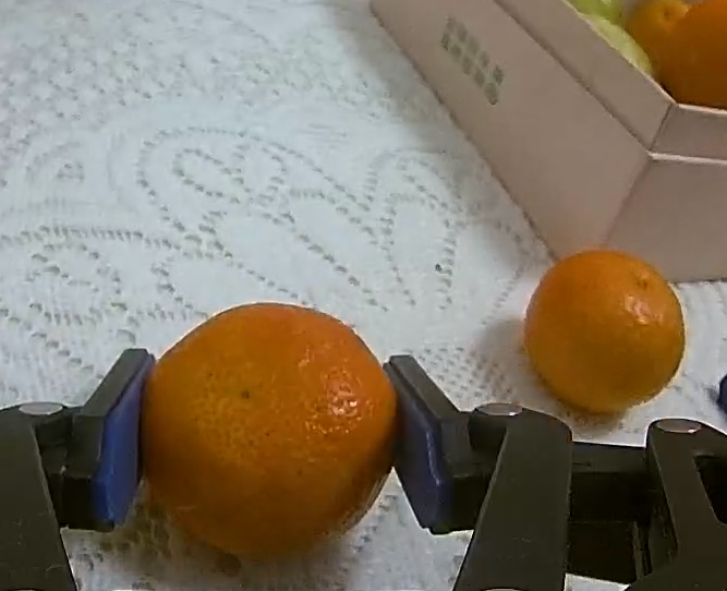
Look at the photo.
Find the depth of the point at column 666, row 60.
28.0 cm or so.
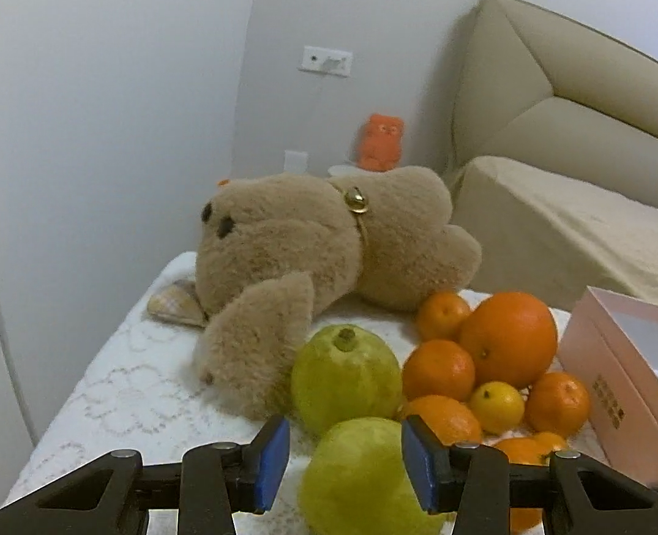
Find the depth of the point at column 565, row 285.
76.1 cm or so.
